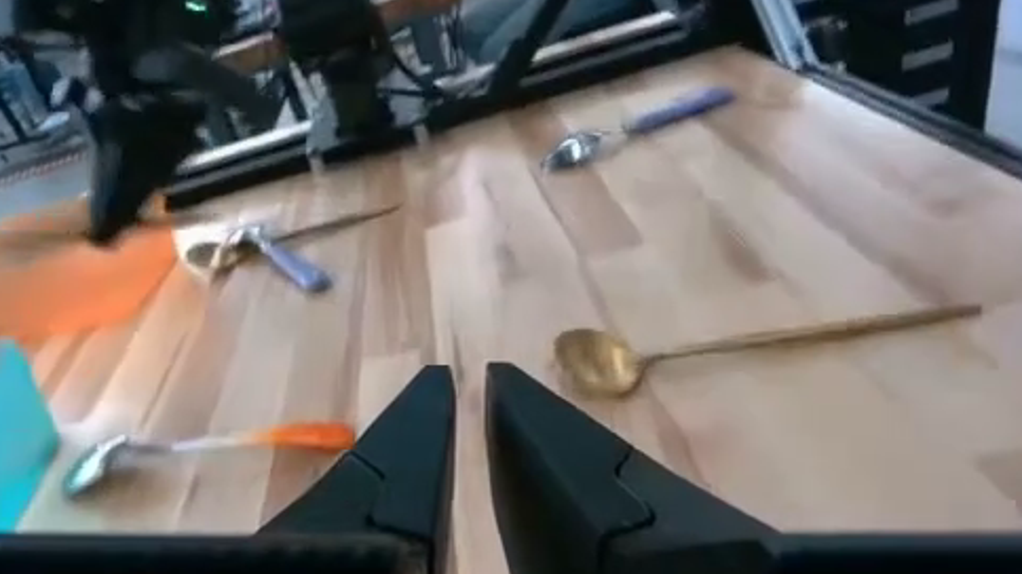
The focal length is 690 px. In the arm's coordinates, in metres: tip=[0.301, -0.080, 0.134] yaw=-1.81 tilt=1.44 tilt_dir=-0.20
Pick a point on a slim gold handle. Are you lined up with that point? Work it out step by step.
Slim gold handle: pixel (883, 323)
Spot straight below the gripper: below the image
Offset right in the image ~ 0.162 m
Offset up in the image ~ 0.164 m
Image right, in the arm's axes = (cos(yaw), sin(yaw)) = (cos(-1.81), sin(-1.81)) = (-0.237, -0.972)
Image up, in the arm's axes = (-sin(yaw), cos(yaw)) = (0.972, -0.237)
Move = offset right * image right + offset up * image up = 0.162 * (-0.237, -0.972) + 0.164 * (0.972, -0.237) = (0.121, -0.196) m
Goal = tip + move = (0.301, -0.080) + (0.121, -0.196) = (0.422, -0.276) m
Length of the move = sqrt(0.121**2 + (-0.196)**2) = 0.230 m
Lined up (within 0.02 m)? 0.230 >= 0.02, so no
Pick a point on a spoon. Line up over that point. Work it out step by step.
Spoon: pixel (607, 368)
Spot straight below the gripper: below the image
Offset right in the image ~ 0.044 m
Offset up in the image ~ 0.171 m
Image right, in the arm's axes = (cos(yaw), sin(yaw)) = (cos(-1.81), sin(-1.81)) = (-0.237, -0.972)
Image up, in the arm's axes = (-sin(yaw), cos(yaw)) = (0.972, -0.237)
Move = offset right * image right + offset up * image up = 0.044 * (-0.237, -0.972) + 0.171 * (0.972, -0.237) = (0.156, -0.083) m
Goal = tip + move = (0.301, -0.080) + (0.156, -0.083) = (0.457, -0.163) m
Length of the move = sqrt(0.156**2 + (-0.083)**2) = 0.177 m
Already lined up (within 0.02 m)? 0.177 >= 0.02, so no
